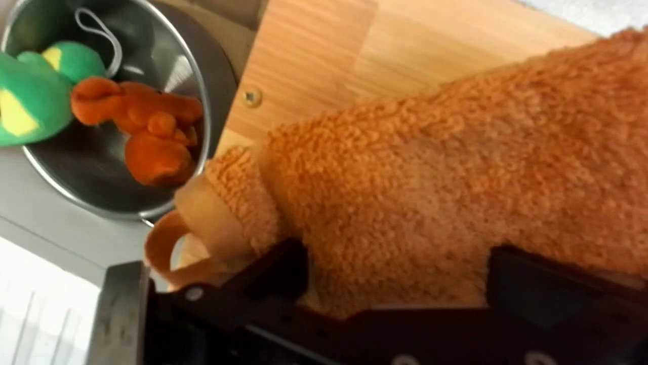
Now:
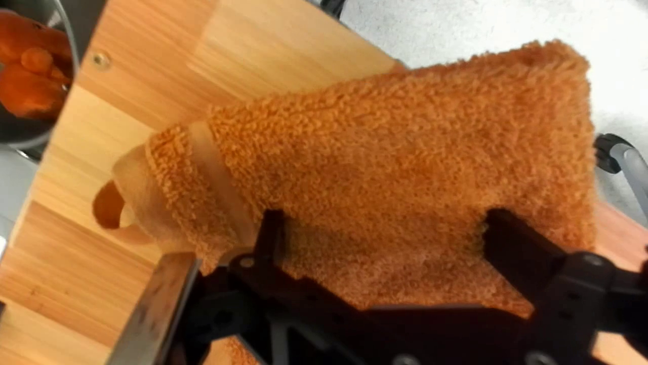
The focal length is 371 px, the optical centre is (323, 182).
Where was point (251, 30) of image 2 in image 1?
[417, 33]
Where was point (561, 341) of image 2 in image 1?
on the gripper
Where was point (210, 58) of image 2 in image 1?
[372, 72]
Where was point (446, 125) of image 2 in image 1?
moved
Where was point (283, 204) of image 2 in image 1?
moved
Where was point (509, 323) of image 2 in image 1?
on the gripper
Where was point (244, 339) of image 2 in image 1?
on the gripper
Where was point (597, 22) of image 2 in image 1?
out of view
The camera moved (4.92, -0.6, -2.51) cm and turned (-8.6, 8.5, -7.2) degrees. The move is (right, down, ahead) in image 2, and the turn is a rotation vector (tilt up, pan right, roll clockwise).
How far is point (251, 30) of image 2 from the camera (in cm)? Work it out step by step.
In image 1: (417, 33)
Lens distortion: small
Corrected for the turn = (417, 33) rotated by (8.6, -8.5, 7.2) degrees = (387, -20)
Shift in x = 387 − 251 = 136 px
Pixels from centre = 387 − 323 = 64 px
Depth = (focal length × move right − pixels from centre × move ahead) / shift = (371 × 4.92 − 64 × (-2.51)) / 136 = (1825.32 − (-160.64)) / 136 = 1985.96 / 136 = 14.6 cm
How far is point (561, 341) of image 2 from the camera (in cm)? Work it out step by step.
In image 1: it moves with the camera, so can't triangulate
Depth by eye ≈ 7.4 cm
